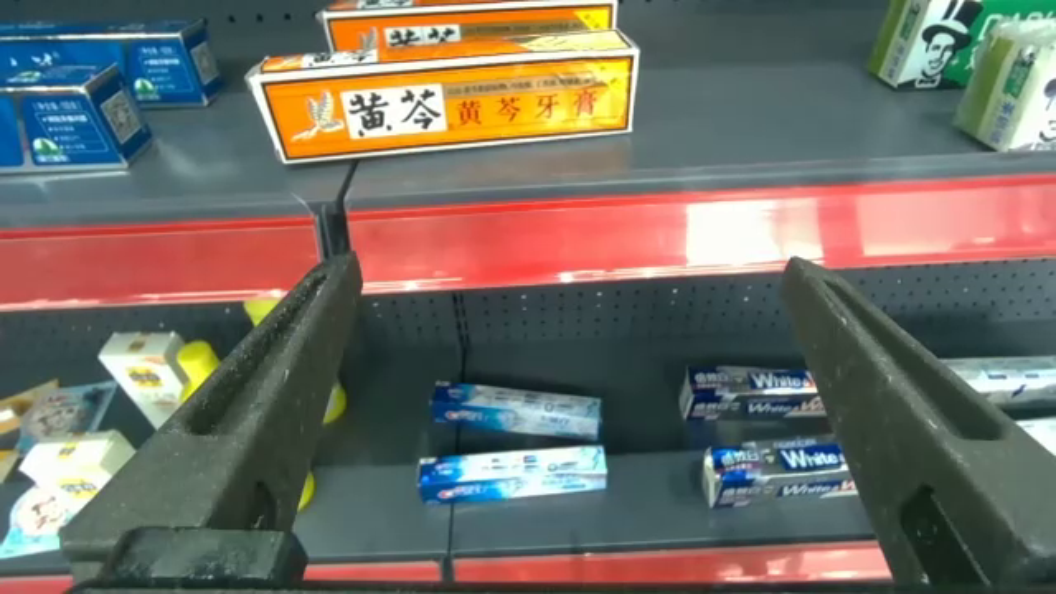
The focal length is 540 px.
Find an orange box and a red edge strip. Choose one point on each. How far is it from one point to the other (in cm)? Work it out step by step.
Orange box: at (383, 25), depth ≈ 37.2 cm
Red edge strip: at (941, 221), depth ≈ 26.1 cm
Offset across the image ≈ 34.0 cm
Depth offset = 37.2 − 26.1 = 11.1 cm
Total distance = √(offset across the image² + depth offset²) = √(34.0² + 11.1²) = 35.8 cm
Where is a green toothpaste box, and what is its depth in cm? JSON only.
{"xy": [933, 32], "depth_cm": 31.0}
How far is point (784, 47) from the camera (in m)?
0.405
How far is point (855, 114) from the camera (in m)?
0.310
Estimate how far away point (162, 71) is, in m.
0.379
